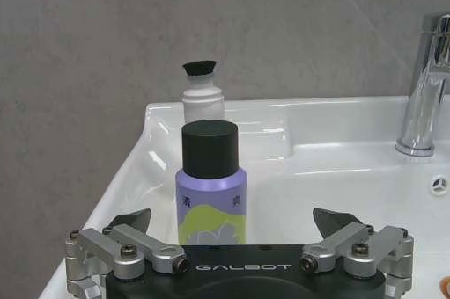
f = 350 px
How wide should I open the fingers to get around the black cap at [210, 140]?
3 cm
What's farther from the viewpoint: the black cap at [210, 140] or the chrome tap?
the chrome tap
